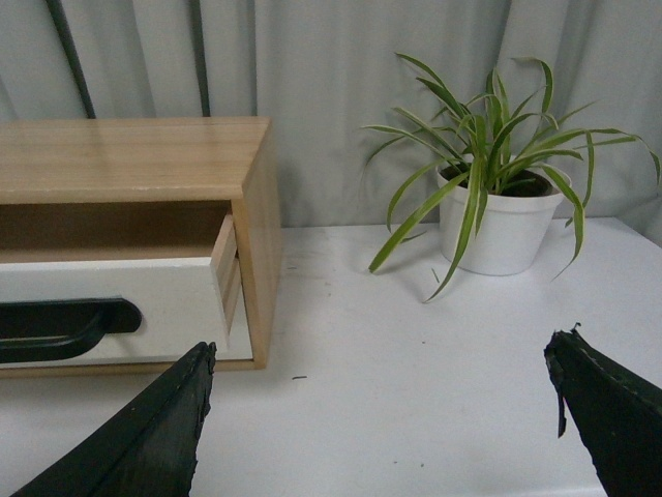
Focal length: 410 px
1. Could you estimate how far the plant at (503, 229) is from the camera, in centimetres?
52.9
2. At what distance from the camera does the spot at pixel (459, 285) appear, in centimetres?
56.4
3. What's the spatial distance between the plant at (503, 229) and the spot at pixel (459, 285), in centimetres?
9.4
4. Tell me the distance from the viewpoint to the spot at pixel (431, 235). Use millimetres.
684
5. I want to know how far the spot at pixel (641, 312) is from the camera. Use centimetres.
51.1
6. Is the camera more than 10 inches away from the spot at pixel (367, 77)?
Yes.
